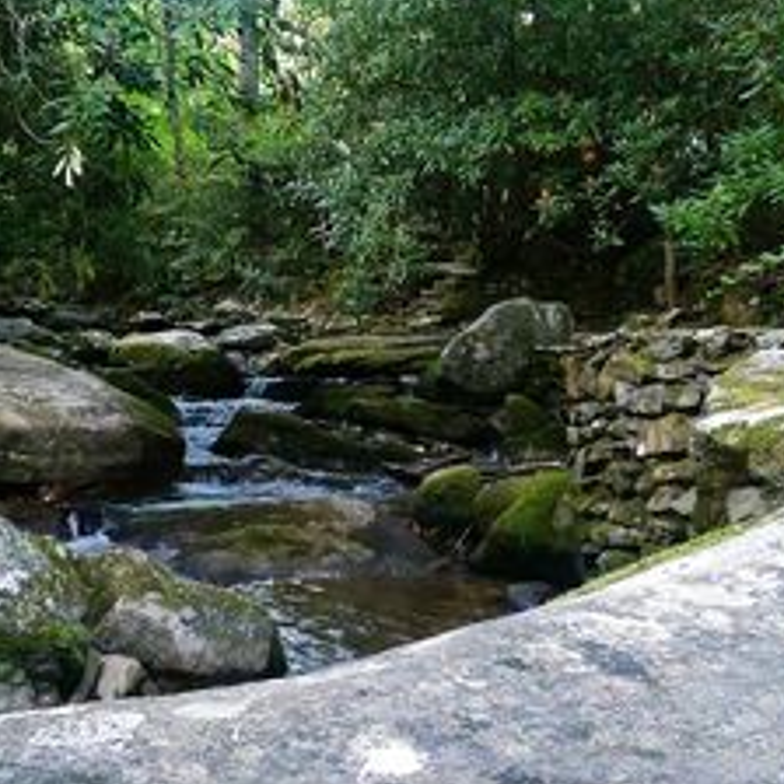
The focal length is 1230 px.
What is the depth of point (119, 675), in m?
3.80
